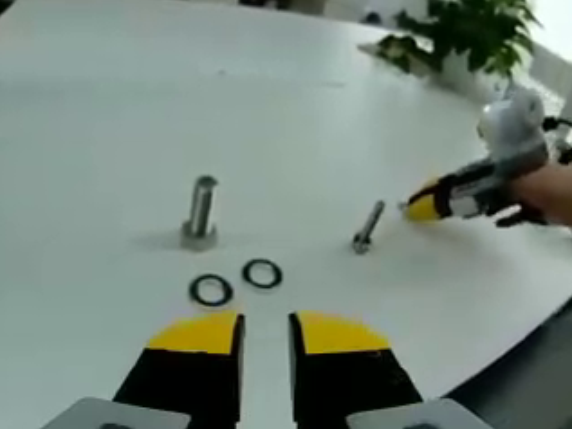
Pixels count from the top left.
**Tell me the distance from the camera to the surface at (334,188). Round it. Reply in plain English.**
About 46 centimetres from the camera.

**Tell me the distance from the camera to the surface at (495,383). Round it. Reply in plain English.**
About 29 centimetres from the camera.

**Tell me the distance from the camera to the surface at (473,246). Round it. Reply in plain English.**
About 44 centimetres from the camera.

**Tell me the distance from the camera to the surface at (215,148). Round it. Reply in plain English.**
About 46 centimetres from the camera.

**Tell me the distance from the camera to the surface at (291,296). Round it. Reply in plain English.**
About 32 centimetres from the camera.

